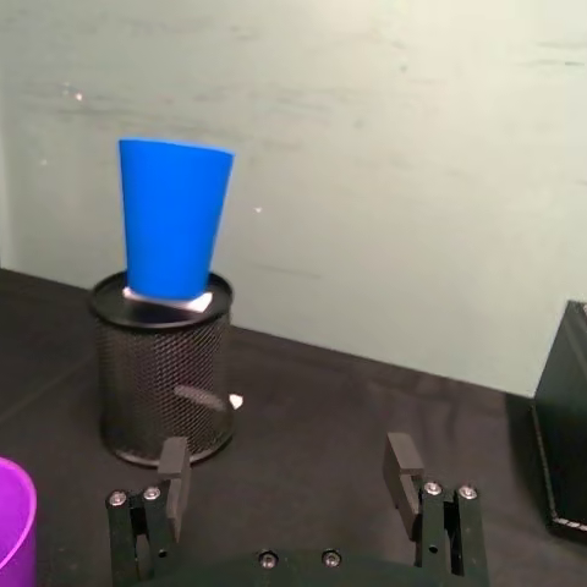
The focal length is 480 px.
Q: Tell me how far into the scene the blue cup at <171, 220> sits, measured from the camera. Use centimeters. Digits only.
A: 24.5
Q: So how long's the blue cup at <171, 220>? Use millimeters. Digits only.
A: 82
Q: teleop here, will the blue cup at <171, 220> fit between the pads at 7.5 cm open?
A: yes
